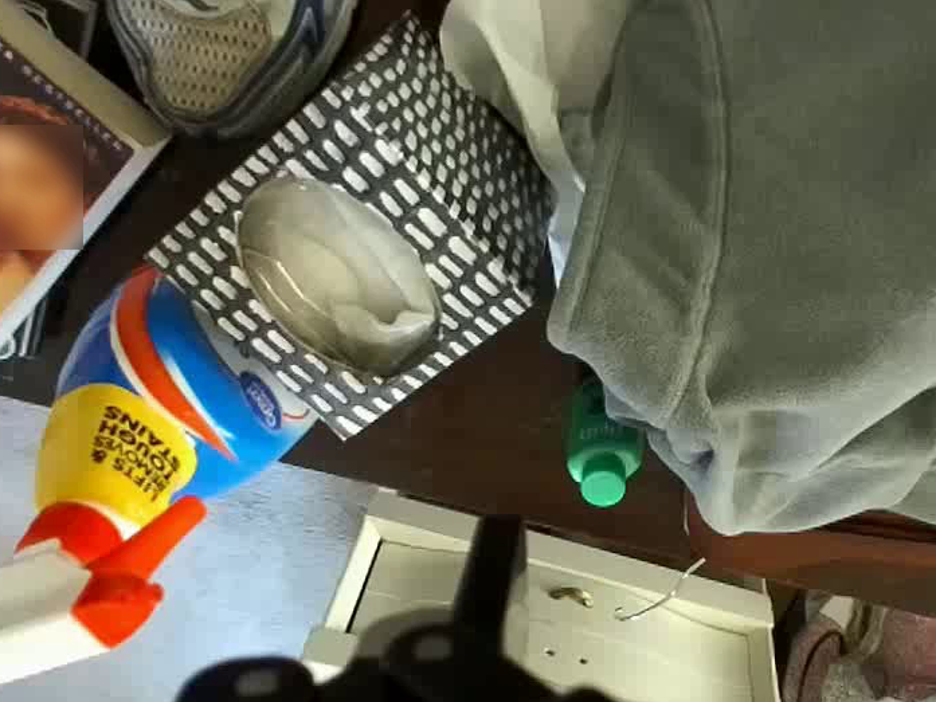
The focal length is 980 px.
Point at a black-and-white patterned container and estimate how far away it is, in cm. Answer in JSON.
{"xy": [392, 137], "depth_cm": 37.3}
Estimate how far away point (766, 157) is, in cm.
38.5
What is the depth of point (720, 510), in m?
0.431
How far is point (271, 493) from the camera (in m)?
1.743
